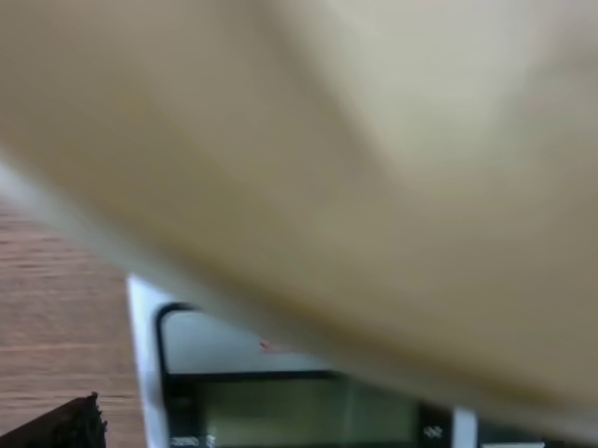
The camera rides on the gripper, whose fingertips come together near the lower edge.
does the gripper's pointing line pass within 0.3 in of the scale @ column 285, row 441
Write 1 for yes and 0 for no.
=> 0
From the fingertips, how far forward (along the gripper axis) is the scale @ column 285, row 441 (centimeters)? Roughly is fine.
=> 1 cm
